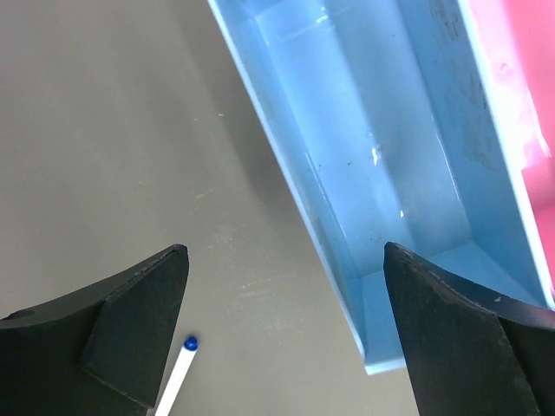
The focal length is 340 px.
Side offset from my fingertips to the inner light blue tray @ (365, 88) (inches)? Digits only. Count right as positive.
1.7
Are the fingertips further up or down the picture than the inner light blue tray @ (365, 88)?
down
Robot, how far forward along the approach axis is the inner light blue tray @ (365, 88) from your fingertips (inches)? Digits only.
3.2
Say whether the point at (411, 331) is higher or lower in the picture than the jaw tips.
lower
